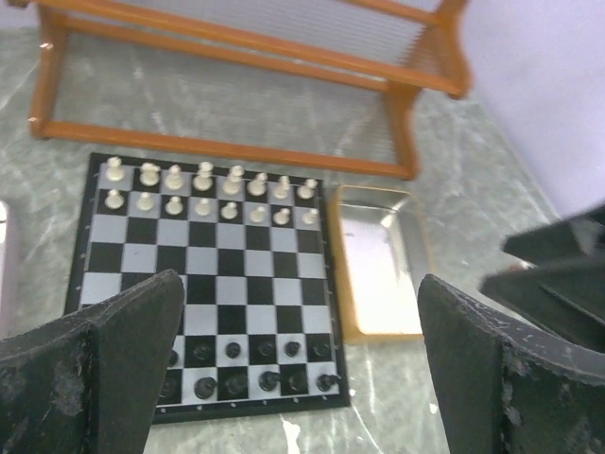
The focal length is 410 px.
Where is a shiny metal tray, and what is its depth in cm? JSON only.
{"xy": [382, 255], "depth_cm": 55.0}
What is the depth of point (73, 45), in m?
0.525
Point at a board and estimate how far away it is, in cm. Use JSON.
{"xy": [253, 269], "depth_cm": 46.0}
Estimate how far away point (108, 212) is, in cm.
43.0
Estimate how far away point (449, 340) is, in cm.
11.2
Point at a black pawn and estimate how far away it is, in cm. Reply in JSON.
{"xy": [206, 383], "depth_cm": 38.5}
